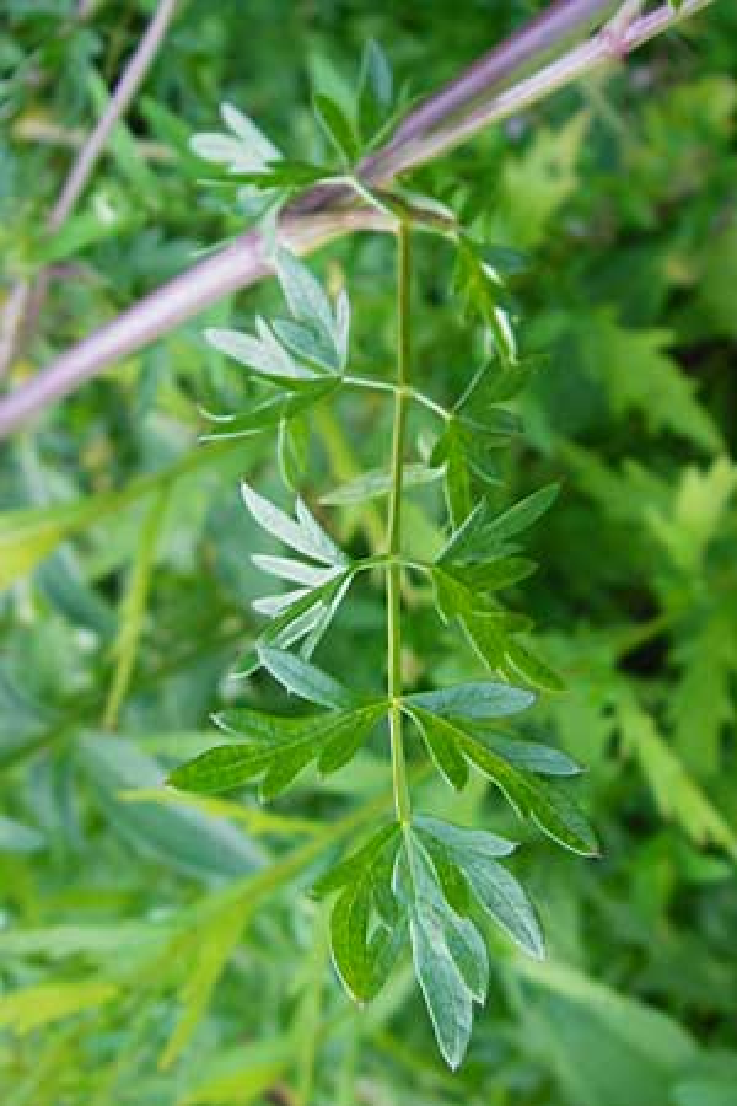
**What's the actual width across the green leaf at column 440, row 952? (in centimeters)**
1.2 cm

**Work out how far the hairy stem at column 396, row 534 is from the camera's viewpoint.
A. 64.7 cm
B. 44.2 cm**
B

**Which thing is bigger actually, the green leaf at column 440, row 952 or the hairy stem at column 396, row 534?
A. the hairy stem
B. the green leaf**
A

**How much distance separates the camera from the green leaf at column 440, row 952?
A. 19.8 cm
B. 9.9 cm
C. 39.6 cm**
C

